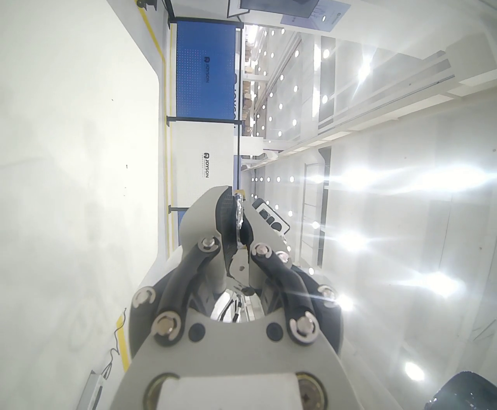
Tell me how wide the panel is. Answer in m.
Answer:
0.92 m
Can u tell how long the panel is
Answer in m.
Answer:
1.47 m
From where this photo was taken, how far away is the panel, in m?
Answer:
2.82 m
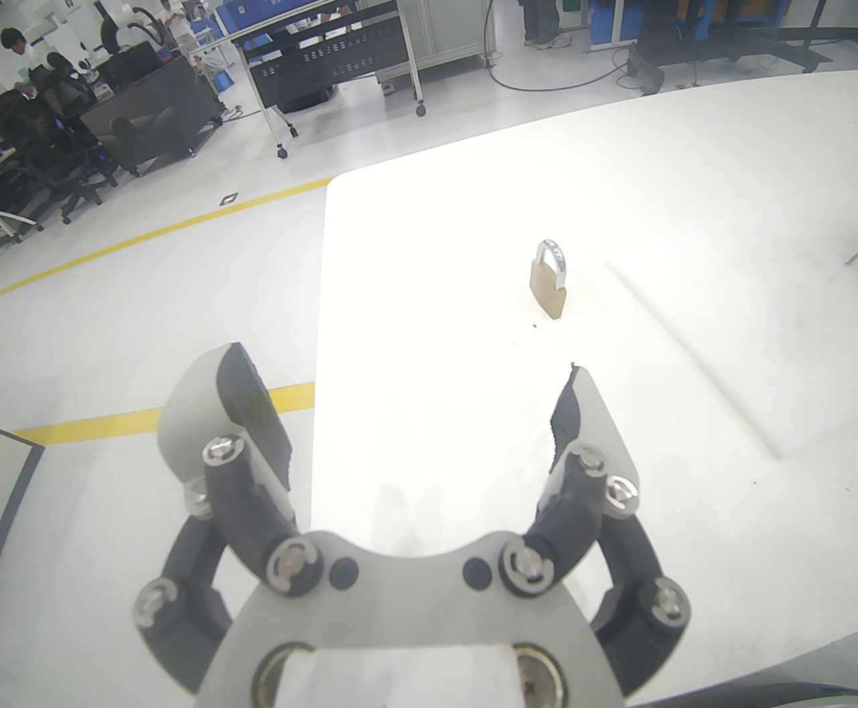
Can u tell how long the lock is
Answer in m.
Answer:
0.06 m
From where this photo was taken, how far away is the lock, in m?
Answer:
0.26 m
